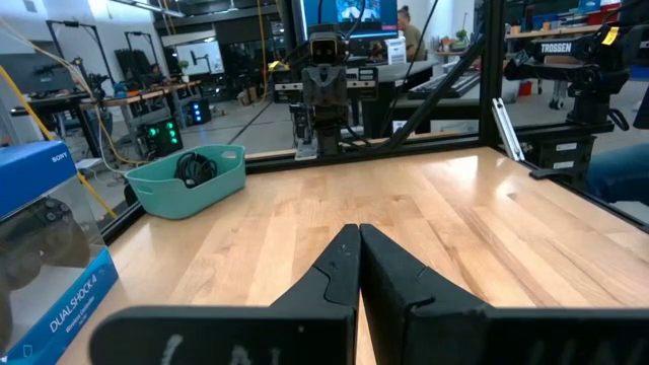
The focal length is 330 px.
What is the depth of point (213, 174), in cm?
68.9
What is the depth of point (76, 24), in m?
3.979
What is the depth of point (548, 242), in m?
0.383
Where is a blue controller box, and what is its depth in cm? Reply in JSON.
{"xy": [57, 268], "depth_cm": 32.7}
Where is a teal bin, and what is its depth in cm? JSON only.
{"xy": [172, 202], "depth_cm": 54.9}
